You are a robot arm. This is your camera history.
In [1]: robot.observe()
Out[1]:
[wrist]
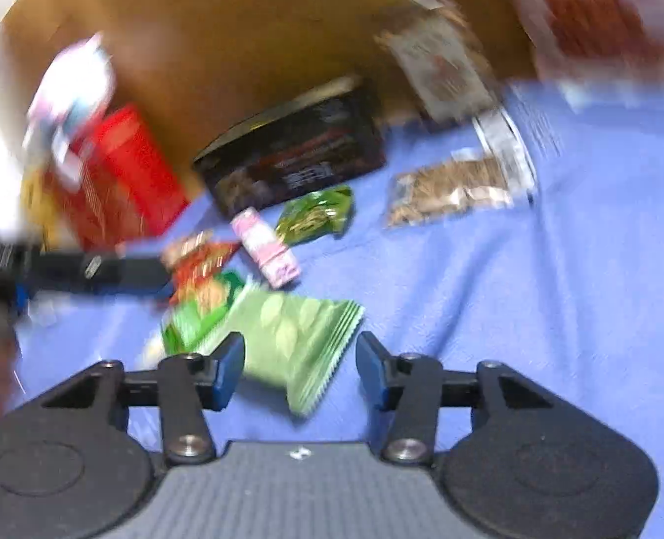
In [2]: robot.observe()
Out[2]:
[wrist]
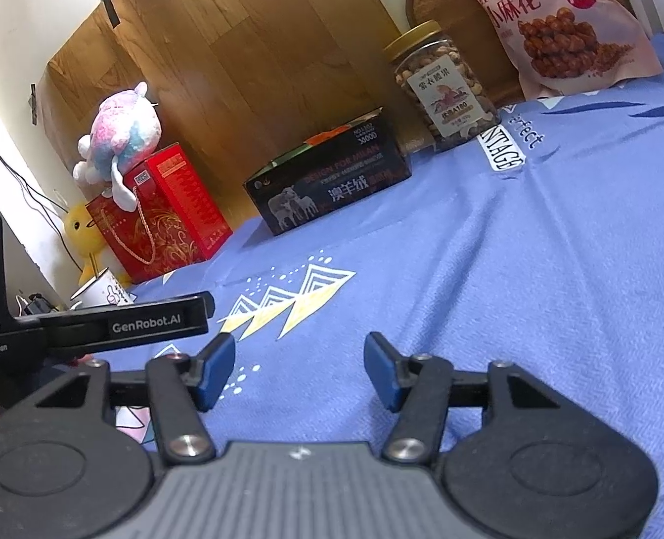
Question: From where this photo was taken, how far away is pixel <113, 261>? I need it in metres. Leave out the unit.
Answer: 0.646

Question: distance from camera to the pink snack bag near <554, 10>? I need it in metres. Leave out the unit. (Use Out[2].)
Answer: 0.277

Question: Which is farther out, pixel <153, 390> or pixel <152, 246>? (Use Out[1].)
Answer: pixel <152, 246>

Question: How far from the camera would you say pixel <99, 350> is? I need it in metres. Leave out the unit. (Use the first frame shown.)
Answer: 0.308

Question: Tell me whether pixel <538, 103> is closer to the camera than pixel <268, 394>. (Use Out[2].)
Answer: nope

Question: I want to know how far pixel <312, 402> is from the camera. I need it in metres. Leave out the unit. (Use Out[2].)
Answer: 0.199

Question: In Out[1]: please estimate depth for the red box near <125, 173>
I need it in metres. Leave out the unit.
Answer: 0.453

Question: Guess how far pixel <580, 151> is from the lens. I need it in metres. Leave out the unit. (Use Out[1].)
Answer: 0.194

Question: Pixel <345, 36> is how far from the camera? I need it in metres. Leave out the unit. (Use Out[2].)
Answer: 0.463

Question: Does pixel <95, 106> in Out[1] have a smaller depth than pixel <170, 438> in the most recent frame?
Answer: nope

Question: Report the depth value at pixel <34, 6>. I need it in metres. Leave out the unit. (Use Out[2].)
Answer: 0.460

